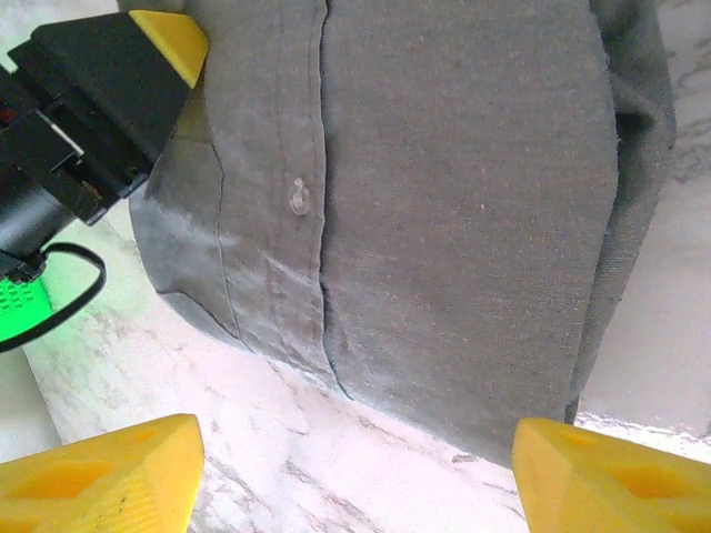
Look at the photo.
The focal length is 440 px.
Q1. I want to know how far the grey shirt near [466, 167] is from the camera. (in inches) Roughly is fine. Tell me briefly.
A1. Along the camera's viewing axis, the grey shirt near [466, 167] is 5 inches out.

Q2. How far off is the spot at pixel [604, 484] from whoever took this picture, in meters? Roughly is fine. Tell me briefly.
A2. The distance between the lens and the spot at pixel [604, 484] is 0.06 meters.

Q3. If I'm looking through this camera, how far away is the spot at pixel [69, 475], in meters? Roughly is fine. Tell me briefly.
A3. From the viewpoint of this photo, the spot at pixel [69, 475] is 0.07 meters away.

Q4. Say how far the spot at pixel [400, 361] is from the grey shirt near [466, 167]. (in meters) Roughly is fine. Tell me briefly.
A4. distance from the spot at pixel [400, 361] to the grey shirt near [466, 167] is roughly 0.07 meters

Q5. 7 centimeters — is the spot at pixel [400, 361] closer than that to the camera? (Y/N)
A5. N

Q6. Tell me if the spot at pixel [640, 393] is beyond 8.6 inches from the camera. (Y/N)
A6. N

